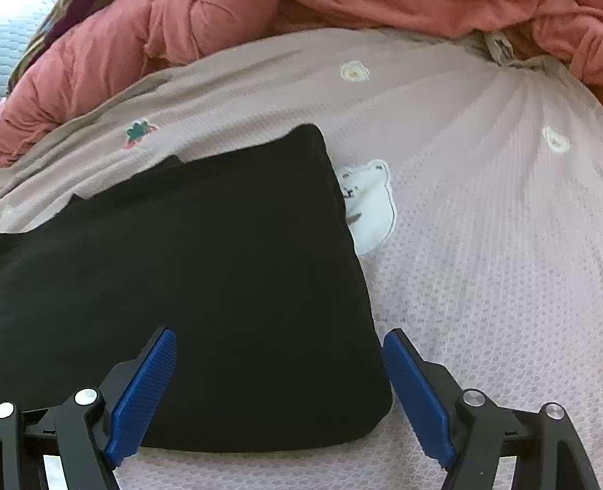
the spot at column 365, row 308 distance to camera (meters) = 0.146
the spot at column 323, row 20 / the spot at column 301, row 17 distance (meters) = 0.039
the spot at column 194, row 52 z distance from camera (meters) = 0.381
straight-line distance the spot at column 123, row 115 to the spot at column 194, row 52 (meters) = 0.146
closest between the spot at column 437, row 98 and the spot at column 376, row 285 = spot at column 376, row 285
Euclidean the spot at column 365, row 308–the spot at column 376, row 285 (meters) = 0.030
